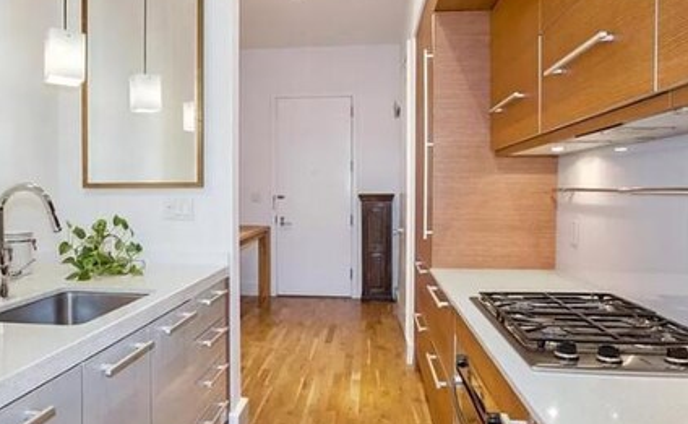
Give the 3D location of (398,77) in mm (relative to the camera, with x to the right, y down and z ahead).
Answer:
(570, -1452, 5490)

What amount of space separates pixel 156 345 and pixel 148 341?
2.9 inches

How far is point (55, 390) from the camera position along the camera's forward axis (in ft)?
3.43

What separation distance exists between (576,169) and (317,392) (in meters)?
1.91

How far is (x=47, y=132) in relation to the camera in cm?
226

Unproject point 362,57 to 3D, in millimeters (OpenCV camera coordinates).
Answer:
(192, -1692, 5553)

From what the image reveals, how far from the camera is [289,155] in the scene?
5.64 m

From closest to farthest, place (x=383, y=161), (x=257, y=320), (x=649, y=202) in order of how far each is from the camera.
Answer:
(x=649, y=202)
(x=257, y=320)
(x=383, y=161)

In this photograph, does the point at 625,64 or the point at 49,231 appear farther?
the point at 49,231

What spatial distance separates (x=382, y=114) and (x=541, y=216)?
3424 millimetres

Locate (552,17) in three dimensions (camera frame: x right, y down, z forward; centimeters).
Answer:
(61, -58, 155)

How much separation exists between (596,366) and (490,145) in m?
1.39

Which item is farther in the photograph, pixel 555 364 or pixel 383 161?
pixel 383 161

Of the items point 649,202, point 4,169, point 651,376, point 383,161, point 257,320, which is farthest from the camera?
point 383,161

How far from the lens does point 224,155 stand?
2.31 metres

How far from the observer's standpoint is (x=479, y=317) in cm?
154

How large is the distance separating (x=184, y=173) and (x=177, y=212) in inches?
7.3

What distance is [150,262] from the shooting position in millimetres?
2274

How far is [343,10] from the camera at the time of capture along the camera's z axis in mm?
4510

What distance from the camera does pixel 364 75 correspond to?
219 inches

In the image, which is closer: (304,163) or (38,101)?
(38,101)

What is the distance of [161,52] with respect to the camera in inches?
93.9

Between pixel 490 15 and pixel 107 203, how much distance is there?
1972mm
